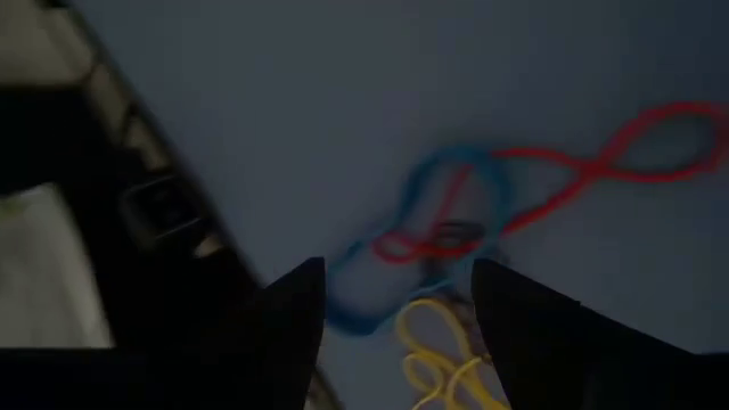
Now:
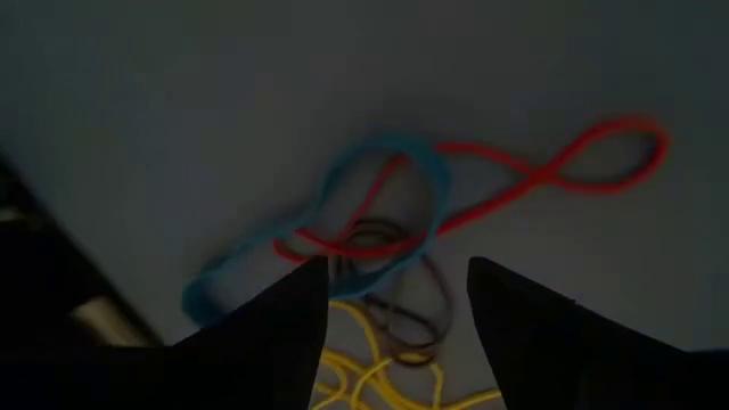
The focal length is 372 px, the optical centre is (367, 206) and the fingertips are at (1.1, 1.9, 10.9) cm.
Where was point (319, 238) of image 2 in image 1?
[408, 241]
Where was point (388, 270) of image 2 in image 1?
[465, 266]
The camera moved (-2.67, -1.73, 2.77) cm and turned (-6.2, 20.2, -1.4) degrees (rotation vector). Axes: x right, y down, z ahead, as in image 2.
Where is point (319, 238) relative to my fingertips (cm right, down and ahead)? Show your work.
Match in image 1: (408, 241)
Lens distortion: small
Without the rotation = (408, 241) rotated by (6.2, -20.2, 1.4) degrees = (274, 200)
Parallax in x = 274 − 319 = -45 px
Pixels from centre = 274 − 367 = -93 px
Depth = (focal length × move right − pixels from centre × move ahead) / parallax = (372 × (-2.67) − (-93) × 2.77) / (-45) = (-993.24 − (-257.61)) / (-45) = -735.63 / (-45) = 16.3 cm
Right of the camera = (x − centre x) × depth / focal length = (319 − 367) × 16.3 / 372 = -2.1 cm
Down from the camera = (y − centre y) × depth / focal length = (238 − 206) × 16.3 / 372 = 1.4 cm
From the fingertips = (right, down, depth) − fingertips = (-2.1, 1.4, 16.3) − (1.1, 1.9, 10.9) = (-3.2, -0.5, 5.4) cm
Between the fingers? no
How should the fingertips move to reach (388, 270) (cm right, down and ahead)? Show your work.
Match in image 1: (465, 266)
Lens distortion: small
Without the rotation = (465, 266) rotated by (6.2, -20.2, 1.4) degrees = (330, 224)
Parallax in x = 330 − 388 = -58 px
Pixels from centre = 330 − 367 = -37 px
Depth = (focal length × move right − pixels from centre × move ahead) / parallax = (372 × (-2.67) − (-37) × 2.77) / (-58) = (-993.24 − (-102.49)) / (-58) = -890.75 / (-58) = 15.4 cm
Right of the camera = (x − centre x) × depth / focal length = (388 − 367) × 15.4 / 372 = 0.9 cm
Down from the camera = (y − centre y) × depth / focal length = (270 − 206) × 15.4 / 372 = 2.6 cm
From the fingertips = (right, down, depth) − fingertips = (0.9, 2.6, 15.4) − (1.1, 1.9, 10.9) = (-0.2, 0.7, 4.5) cm
Between the fingers? no
